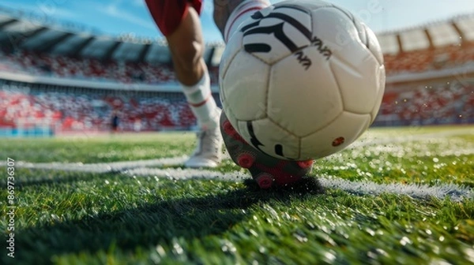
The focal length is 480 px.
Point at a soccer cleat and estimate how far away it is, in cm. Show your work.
Location: (261, 160)
Opposite edges: (222, 136), (297, 181)
Size in the image = sqrt((297 - 222)^2 + (181 - 136)^2) = 87 px
True size ≈ 12.0 cm
Distance = focal length * true size / size in the image = 480 * 12.0 / 87 = 66.2 cm
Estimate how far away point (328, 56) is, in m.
0.532
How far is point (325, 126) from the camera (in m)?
0.545
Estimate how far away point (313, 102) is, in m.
0.530
